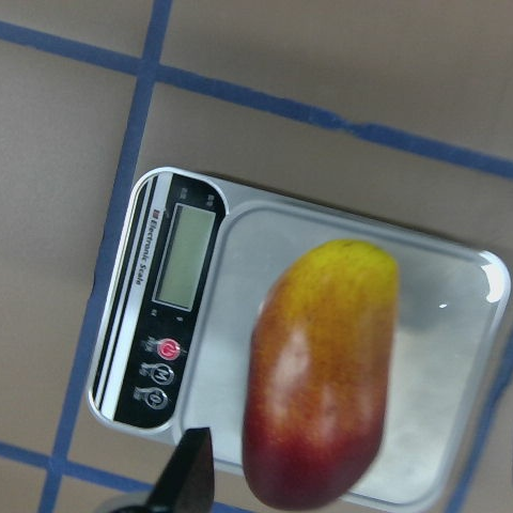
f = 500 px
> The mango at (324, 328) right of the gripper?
No
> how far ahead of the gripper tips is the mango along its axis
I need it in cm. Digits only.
4
